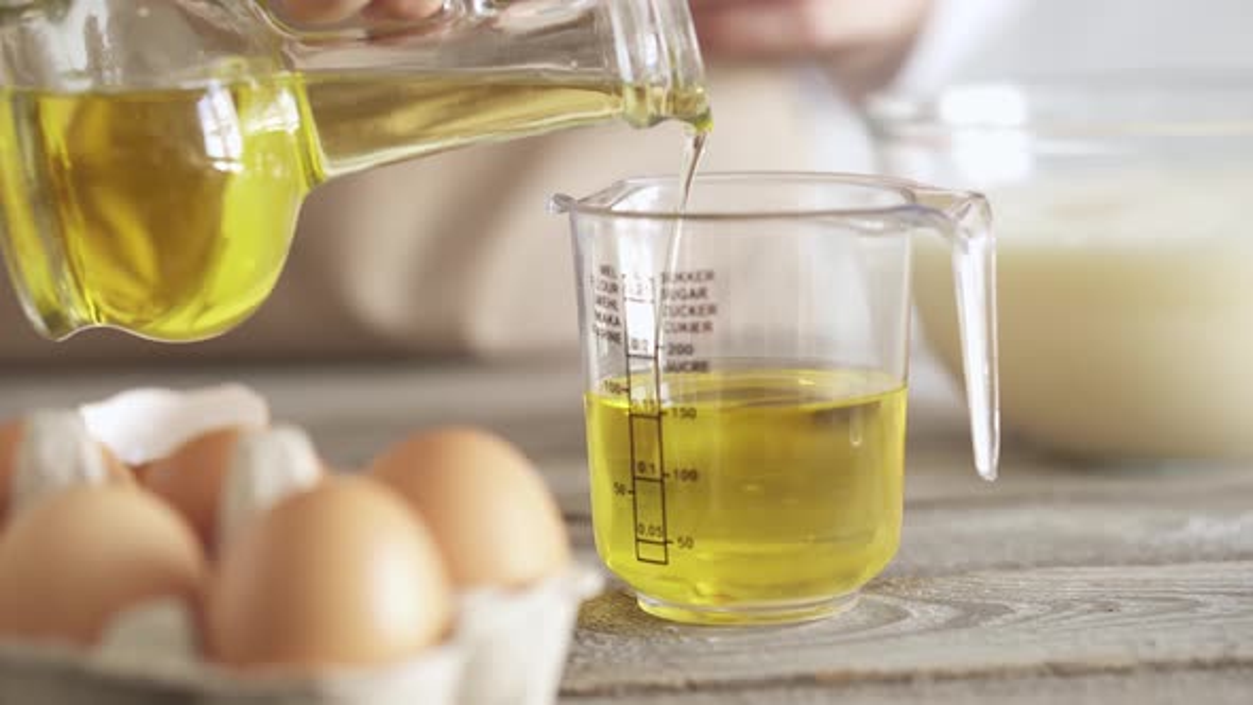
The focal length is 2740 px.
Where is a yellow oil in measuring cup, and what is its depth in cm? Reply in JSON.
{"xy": [748, 487], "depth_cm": 59.0}
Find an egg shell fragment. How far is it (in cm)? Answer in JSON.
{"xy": [170, 419], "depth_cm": 62.0}
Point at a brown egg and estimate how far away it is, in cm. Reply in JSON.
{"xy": [328, 582], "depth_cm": 47.5}
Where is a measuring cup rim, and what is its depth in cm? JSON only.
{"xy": [627, 185], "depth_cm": 63.8}
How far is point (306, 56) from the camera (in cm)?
62.4
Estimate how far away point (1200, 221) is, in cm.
76.1
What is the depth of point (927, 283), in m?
0.812
